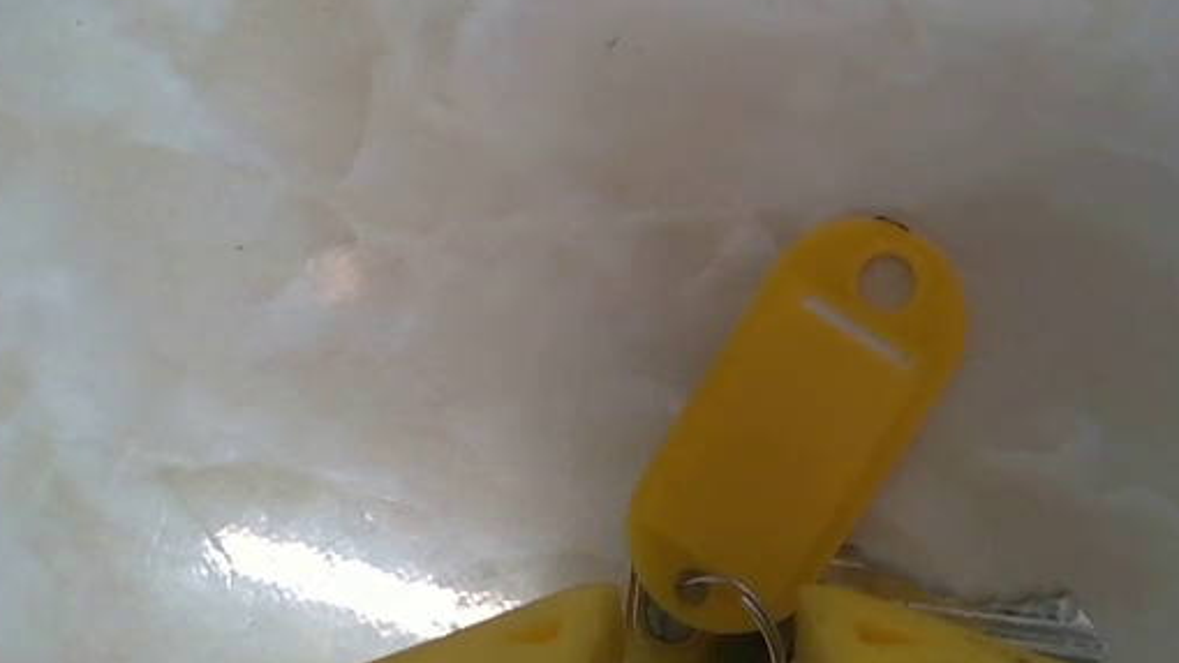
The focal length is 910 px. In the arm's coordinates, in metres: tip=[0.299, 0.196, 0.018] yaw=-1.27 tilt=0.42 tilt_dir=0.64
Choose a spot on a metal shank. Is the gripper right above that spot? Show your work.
Metal shank: pixel (1006, 613)
Spot straight below the gripper: (717, 611)
Offset right in the picture ≈ 0.031 m
Offset up in the picture ≈ -0.002 m
Picture right, in the arm's axes = (cos(yaw), sin(yaw)) = (cos(-1.27), sin(-1.27)) = (0.296, -0.955)
Picture up, in the arm's axes = (-sin(yaw), cos(yaw)) = (0.955, 0.296)
Move = offset right · picture right + offset up · picture up = 0.031 · (0.296, -0.955) + (-0.002) · (0.955, 0.296) = (0.007, -0.030) m
Goal = tip + move = (0.299, 0.196) + (0.007, -0.030) = (0.306, 0.166) m
Distance to move = √(0.007² + (-0.030)²) = 0.031 m
Lined up (within 0.02 m)? 0.031 ≥ 0.02, so no
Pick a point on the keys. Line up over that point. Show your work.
Keys: pixel (810, 405)
Spot straight below the gripper: (717, 611)
Offset right in the picture ≈ 0.010 m
Offset up in the picture ≈ 0.022 m
Picture right, in the arm's axes = (cos(yaw), sin(yaw)) = (cos(-1.27), sin(-1.27)) = (0.296, -0.955)
Picture up, in the arm's axes = (-sin(yaw), cos(yaw)) = (0.955, 0.296)
Move = offset right · picture right + offset up · picture up = 0.010 · (0.296, -0.955) + 0.022 · (0.955, 0.296) = (0.024, -0.003) m
Goal = tip + move = (0.299, 0.196) + (0.024, -0.003) = (0.323, 0.193) m
Distance to move = √(0.024² + (-0.003)²) = 0.024 m
Lined up already (within 0.02 m)? 0.024 ≥ 0.02, so no
